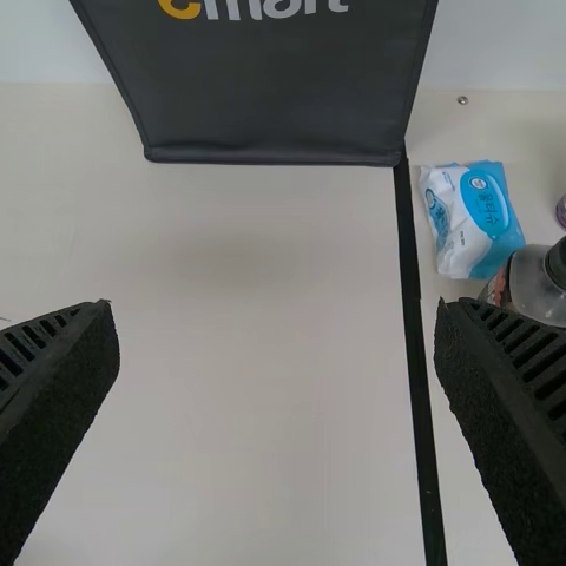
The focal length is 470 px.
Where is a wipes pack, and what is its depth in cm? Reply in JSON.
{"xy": [472, 217], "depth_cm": 45.3}
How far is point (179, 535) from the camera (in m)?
0.376
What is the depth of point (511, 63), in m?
0.567
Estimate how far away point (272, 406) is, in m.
0.422
